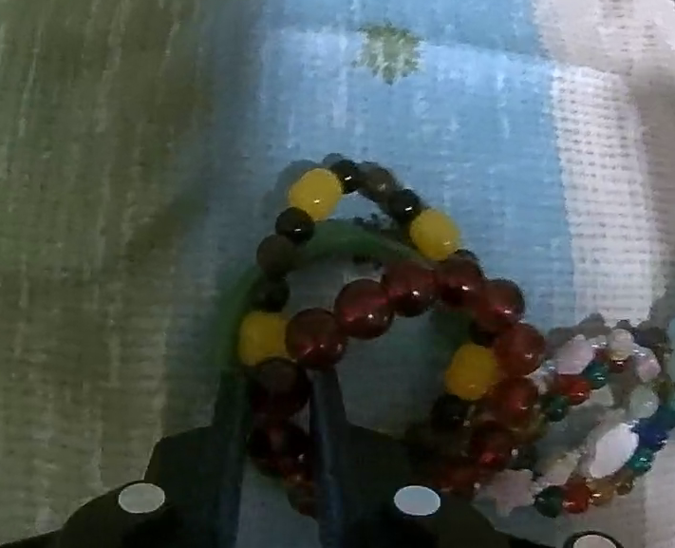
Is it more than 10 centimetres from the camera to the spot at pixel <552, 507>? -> Yes
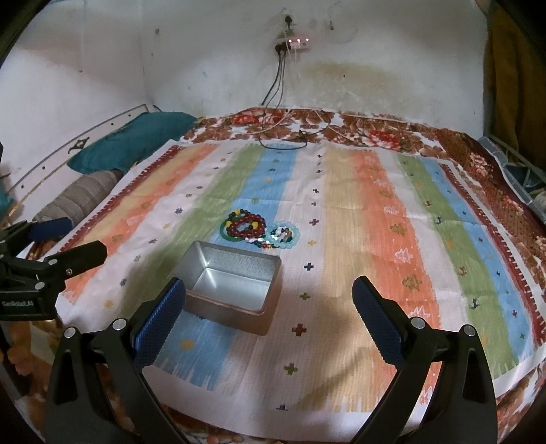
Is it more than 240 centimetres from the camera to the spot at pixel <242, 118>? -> No
